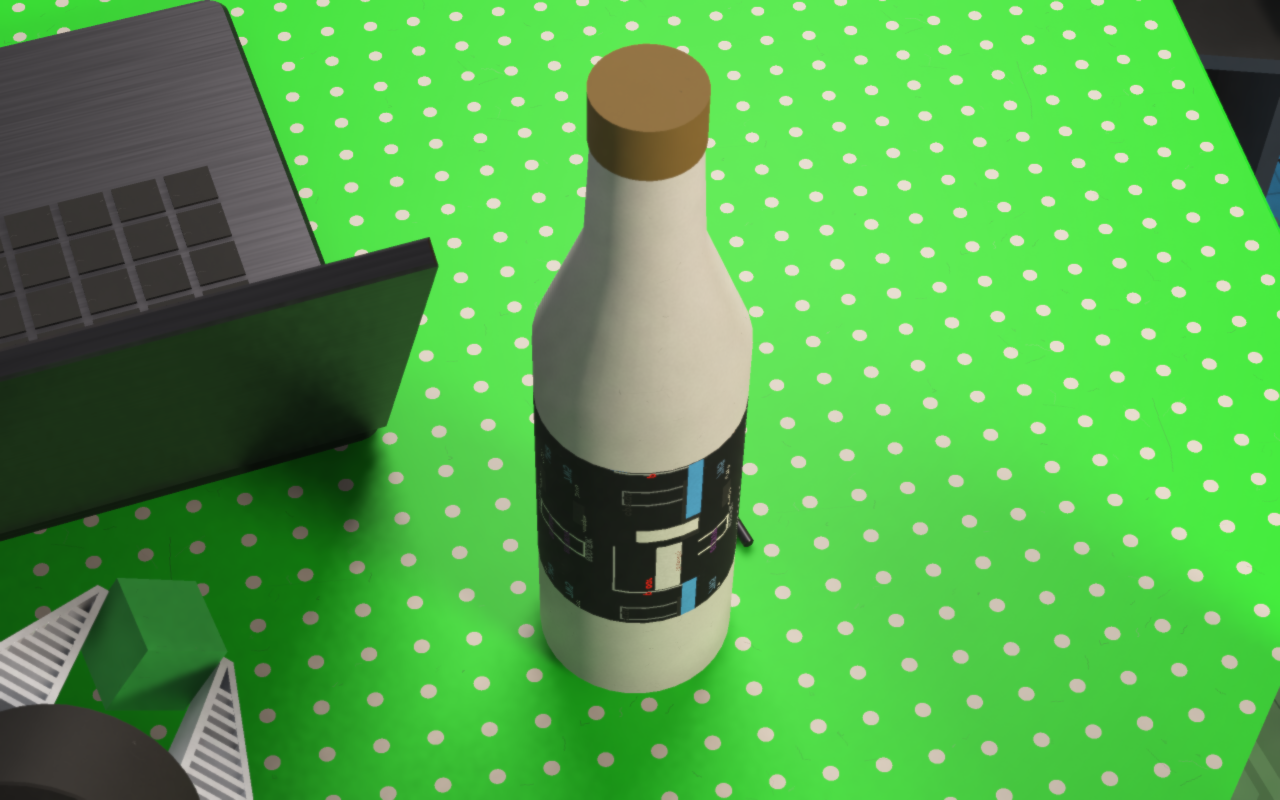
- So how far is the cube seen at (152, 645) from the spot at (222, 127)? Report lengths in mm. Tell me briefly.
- Close to 296 mm.
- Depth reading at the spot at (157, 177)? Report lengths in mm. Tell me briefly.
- Roughly 852 mm from the viewpoint.
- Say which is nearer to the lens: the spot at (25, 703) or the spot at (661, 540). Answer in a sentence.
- That would be the spot at (25, 703).
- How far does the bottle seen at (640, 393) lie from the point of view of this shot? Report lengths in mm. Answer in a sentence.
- That's 625 mm.
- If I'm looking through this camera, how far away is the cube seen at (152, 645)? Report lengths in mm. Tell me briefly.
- Maybe 621 mm.
